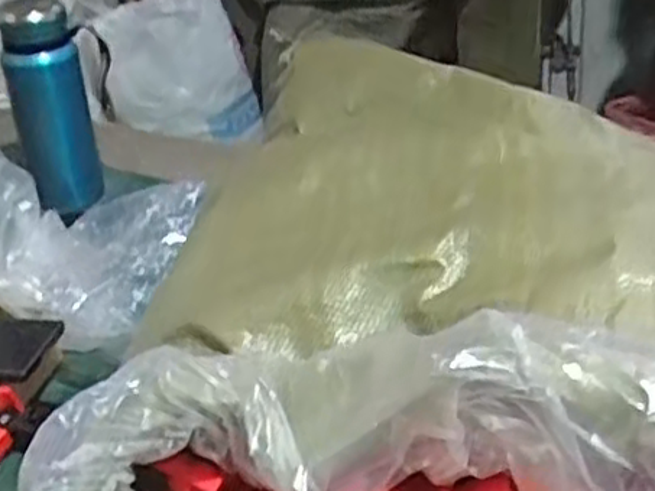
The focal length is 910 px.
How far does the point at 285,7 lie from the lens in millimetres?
1461

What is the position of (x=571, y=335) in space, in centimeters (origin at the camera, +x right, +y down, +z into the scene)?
(11.8, 4.4, 43.9)

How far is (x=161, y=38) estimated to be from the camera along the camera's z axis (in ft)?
4.11

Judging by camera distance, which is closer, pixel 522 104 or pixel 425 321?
pixel 425 321

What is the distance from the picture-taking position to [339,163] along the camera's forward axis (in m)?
0.65

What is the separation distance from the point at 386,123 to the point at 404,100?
39 millimetres

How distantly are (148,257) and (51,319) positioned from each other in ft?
0.30

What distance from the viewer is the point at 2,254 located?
0.75 meters

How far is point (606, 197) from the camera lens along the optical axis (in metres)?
0.59

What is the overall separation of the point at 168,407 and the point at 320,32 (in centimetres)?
112.9

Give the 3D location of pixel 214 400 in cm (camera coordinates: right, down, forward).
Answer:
(-5.9, 8.1, 47.6)

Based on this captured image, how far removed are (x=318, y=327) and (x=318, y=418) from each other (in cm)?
9.9

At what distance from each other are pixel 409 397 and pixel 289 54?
0.46 metres

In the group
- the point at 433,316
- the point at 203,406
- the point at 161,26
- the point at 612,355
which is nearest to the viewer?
the point at 612,355

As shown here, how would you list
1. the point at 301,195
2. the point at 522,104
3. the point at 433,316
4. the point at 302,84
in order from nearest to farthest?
the point at 433,316 < the point at 301,195 < the point at 522,104 < the point at 302,84

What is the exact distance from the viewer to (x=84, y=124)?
0.82 metres

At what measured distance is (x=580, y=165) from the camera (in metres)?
0.62

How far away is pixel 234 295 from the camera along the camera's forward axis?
1.995ft

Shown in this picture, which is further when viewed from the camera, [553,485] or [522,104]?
[522,104]

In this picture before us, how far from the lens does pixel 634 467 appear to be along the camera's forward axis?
426 millimetres

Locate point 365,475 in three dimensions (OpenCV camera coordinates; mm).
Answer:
(19, 117, 459)

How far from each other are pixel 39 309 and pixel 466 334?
14.50 inches

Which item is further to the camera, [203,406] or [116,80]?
[116,80]
